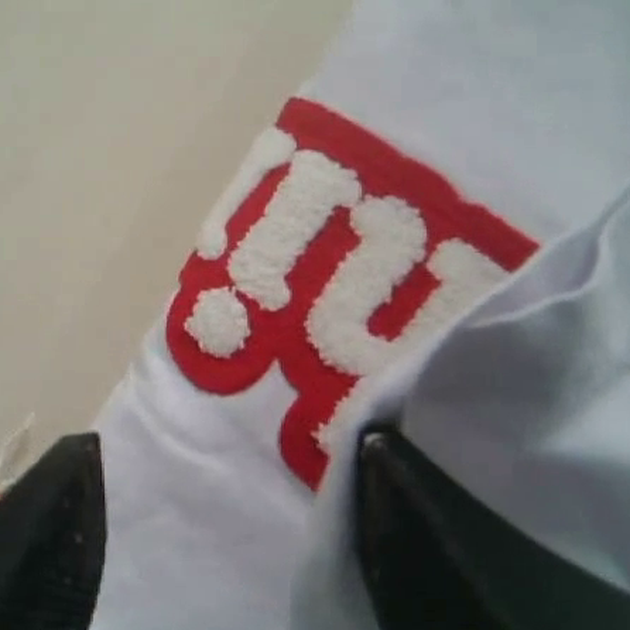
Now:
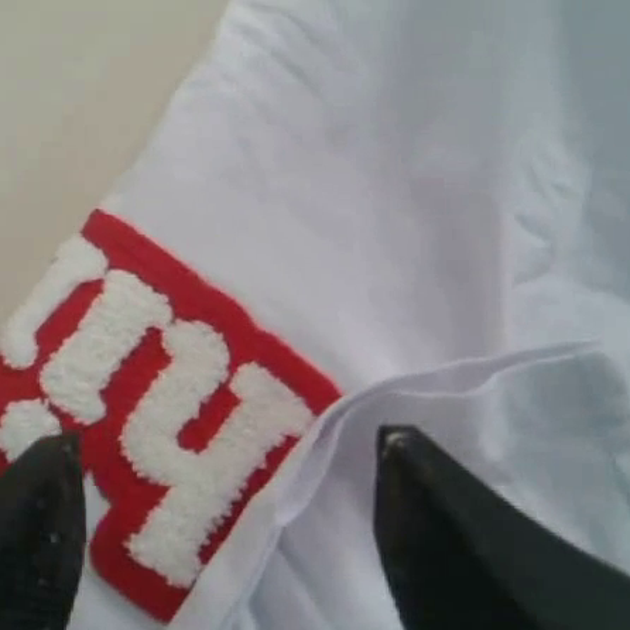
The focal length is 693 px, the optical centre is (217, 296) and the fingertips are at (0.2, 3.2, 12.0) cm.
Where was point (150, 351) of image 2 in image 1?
[337, 231]
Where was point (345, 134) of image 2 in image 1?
out of view
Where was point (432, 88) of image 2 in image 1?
out of view
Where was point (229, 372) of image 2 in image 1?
[426, 250]
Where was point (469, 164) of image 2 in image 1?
out of view
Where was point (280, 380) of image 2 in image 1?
[487, 257]
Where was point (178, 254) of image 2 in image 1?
[371, 127]
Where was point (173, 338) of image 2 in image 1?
[362, 216]
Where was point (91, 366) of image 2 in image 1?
[275, 251]
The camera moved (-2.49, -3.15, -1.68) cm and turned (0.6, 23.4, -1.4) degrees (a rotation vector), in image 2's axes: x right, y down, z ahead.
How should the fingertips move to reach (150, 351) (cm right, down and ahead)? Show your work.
Match in image 1: (337, 231)
Lens distortion: small
Corrected for the turn = (337, 231) rotated by (-0.6, -23.4, 1.4) degrees = (51, 237)
Disparity in y = 237 - 351 = -114 px
Pixels from centre = 237 - 296 = -59 px
Depth = (focal length · move down - pixels from centre · move ahead) / disparity = (693 · (-3.15) - (-59) · (-1.68)) / (-114) = (-2182.95 - 99.12) / (-114) = -2282.07 / (-114) = 20.0 cm
Right of the camera = (x - centre x) · depth / focal length = (150 - 217) · 20.0 / 693 = -1.9 cm
Down from the camera = (y - centre y) · depth / focal length = (351 - 296) · 20.0 / 693 = 1.6 cm
From the fingertips = (right, down, depth) - fingertips = (-1.9, 1.6, 20.0) - (0.2, 3.2, 12.0) = (-2.1, -1.6, 8.0) cm
Would the fingertips close on that exact spot? no
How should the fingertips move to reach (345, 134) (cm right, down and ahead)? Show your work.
Match in image 1: out of view, so can't triangulate
Depth by eye ≈ 22.9 cm
Right of the camera = (x - centre x) · depth / focal length = (345 - 217) · 22.9 / 693 = 4.2 cm
Down from the camera = (y - centre y) · depth / focal length = (134 - 296) · 22.9 / 693 = -5.4 cm
From the fingertips = (right, down, depth) - fingertips = (4.2, -5.4, 22.9) - (0.2, 3.2, 12.0) = (4.0, -8.6, 10.9) cm
Would the fingertips close on that exact spot? no
